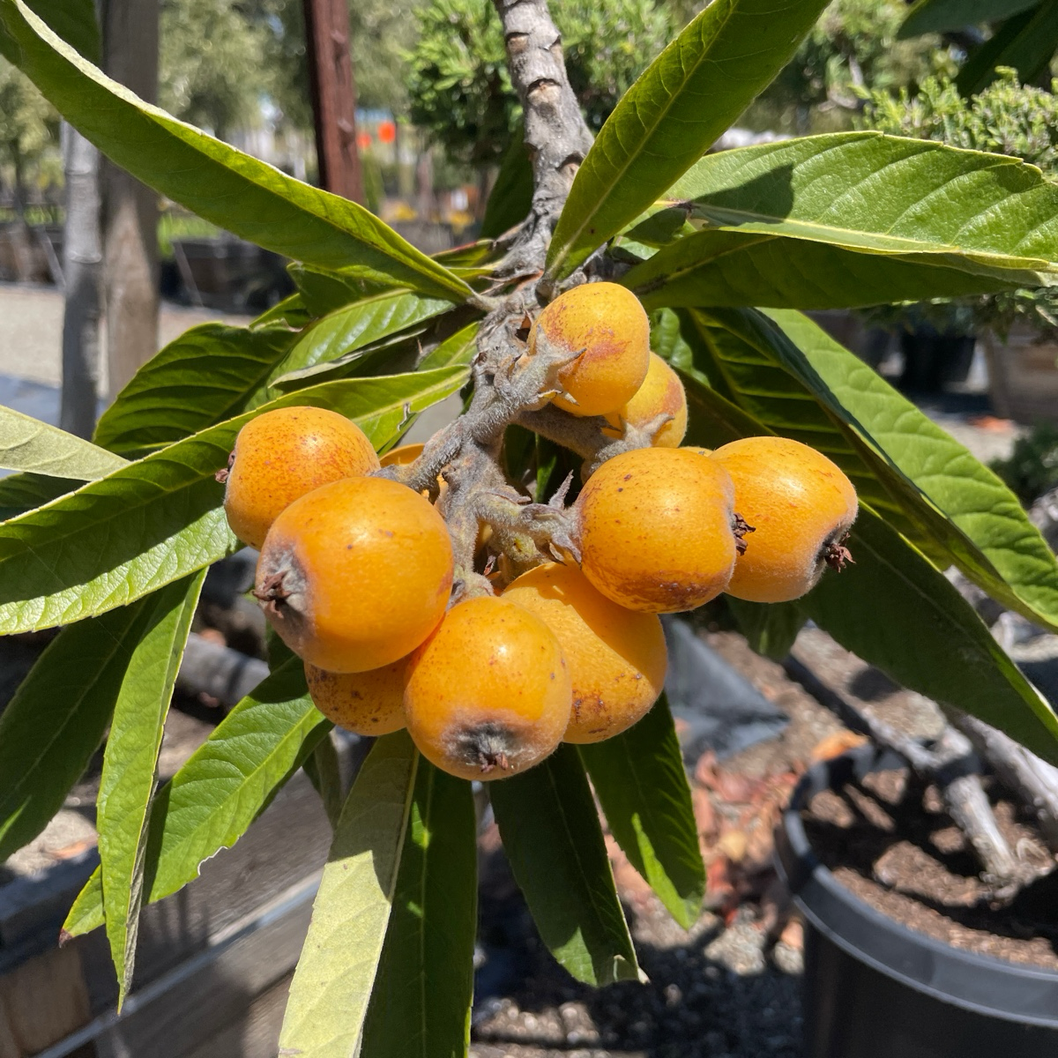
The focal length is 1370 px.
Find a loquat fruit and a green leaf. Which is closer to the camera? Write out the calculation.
Loquat fruit: pixel (355, 572), depth ≈ 26.2 cm
Green leaf: pixel (137, 763), depth ≈ 32.9 cm
Compare the depths: 26.2 < 32.9
Closer to the camera: loquat fruit
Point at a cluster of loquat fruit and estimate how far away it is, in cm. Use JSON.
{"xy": [546, 610], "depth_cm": 29.2}
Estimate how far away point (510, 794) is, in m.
0.404
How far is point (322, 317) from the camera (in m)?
0.400
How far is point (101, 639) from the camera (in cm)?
38.9
